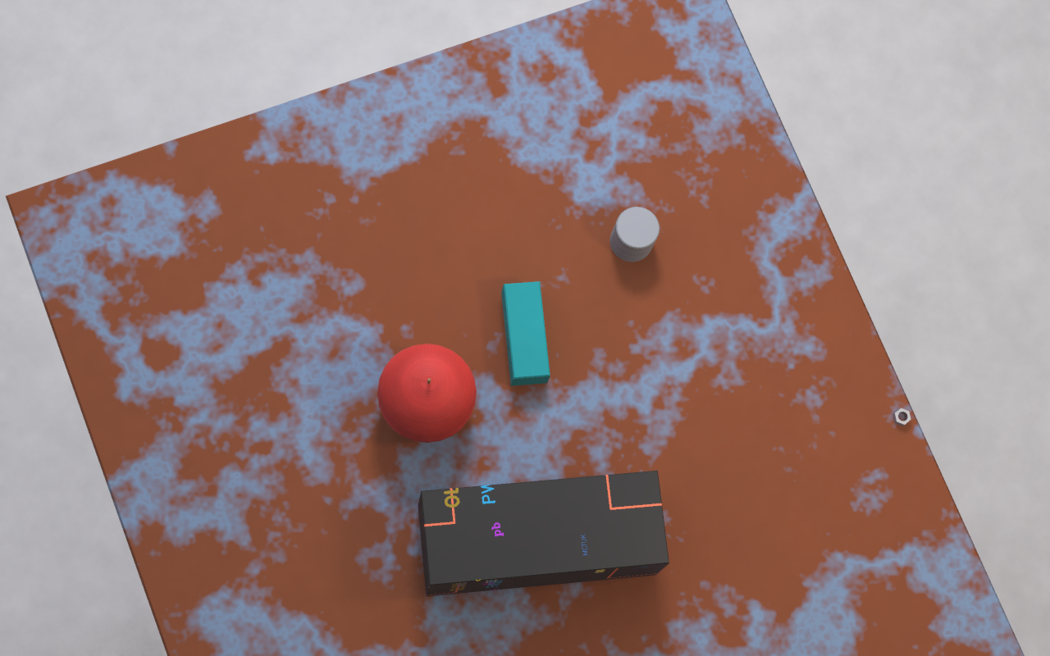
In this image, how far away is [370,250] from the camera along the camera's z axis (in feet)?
5.329

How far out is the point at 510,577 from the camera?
149.1 cm

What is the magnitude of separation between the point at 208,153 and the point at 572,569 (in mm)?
483

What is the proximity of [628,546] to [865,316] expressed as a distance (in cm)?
31.7

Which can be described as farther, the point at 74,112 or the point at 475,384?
the point at 74,112

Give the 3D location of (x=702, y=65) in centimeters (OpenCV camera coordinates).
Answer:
(16.0, -23.7, 169.8)

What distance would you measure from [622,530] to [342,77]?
108.7cm

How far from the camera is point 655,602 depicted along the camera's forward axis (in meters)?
1.567

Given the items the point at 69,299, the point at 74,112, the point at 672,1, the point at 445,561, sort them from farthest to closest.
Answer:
the point at 74,112 > the point at 672,1 > the point at 69,299 > the point at 445,561

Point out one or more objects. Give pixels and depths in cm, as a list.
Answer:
- nut [906, 415]: 162.5 cm
- block [525, 334]: 158.8 cm

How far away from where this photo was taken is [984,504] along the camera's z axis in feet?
7.736

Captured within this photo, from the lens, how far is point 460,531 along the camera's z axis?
149.7 centimetres

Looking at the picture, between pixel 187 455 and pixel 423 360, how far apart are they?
0.216 m

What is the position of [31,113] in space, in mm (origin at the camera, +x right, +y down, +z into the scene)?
(-622, -270, 2379)

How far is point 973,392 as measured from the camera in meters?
2.395

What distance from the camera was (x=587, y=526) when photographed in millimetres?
1507

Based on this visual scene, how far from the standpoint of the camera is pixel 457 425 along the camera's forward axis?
60.63 inches

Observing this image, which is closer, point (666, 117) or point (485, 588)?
point (485, 588)
